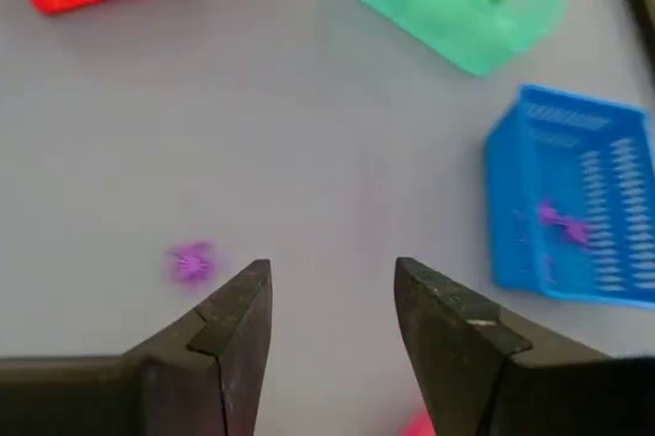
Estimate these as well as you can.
(1) What's the depth of the blue tray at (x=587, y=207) in this frame? (Unit: metres) Digits only.
Solution: 0.322
(2) How far sideways must you move the gripper to be aligned with the blue tray? (Unit: metres) Digits only. Use signs: + is left.
Solution: -0.227
(3) left/right distance from the fingertips to the purple trinket
(Unit: metres) Digits only. Use signs: + is left.
Solution: 0.077
(4) how far forward must the claw go to be level with the purple trinket
(Unit: metres) Digits only.
Solution: 0.128
